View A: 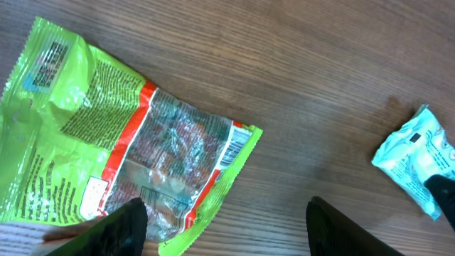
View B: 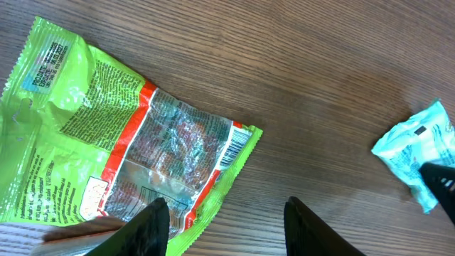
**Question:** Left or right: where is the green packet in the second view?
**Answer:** left

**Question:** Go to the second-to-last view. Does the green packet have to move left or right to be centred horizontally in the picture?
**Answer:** right

